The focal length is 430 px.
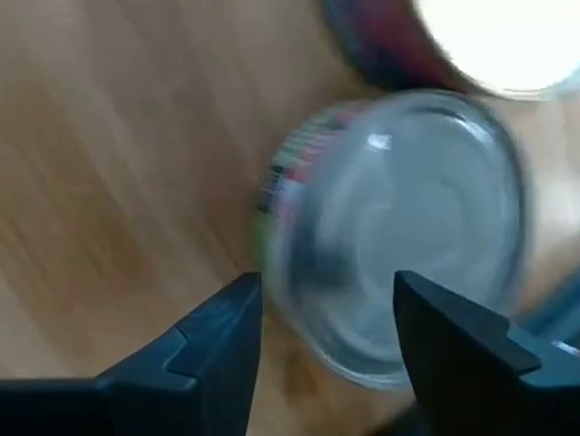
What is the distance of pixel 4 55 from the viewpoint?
0.101 metres

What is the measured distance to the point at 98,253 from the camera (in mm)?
118

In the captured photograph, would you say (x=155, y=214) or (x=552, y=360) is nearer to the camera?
(x=552, y=360)

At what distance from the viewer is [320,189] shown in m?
0.108

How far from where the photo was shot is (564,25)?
117mm

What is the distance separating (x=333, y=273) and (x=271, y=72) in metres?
0.062

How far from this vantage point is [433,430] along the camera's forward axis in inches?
3.33

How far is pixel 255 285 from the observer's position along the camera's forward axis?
3.72 inches

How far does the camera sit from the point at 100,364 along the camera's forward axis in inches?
4.89

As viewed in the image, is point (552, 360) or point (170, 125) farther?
point (170, 125)

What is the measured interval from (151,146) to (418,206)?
0.246ft

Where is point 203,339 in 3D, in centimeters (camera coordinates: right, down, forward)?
(-1.4, 1.9, 7.0)

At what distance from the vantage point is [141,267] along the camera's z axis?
124 mm

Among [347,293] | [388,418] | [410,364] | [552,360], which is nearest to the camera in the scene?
[552,360]

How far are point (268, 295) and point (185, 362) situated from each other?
0.256ft

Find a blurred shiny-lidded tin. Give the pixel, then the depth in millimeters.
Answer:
(393, 227), 117 millimeters

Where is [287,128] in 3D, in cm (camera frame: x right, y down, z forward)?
(-0.1, -2.8, 13.4)

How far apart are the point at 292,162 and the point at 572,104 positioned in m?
0.148
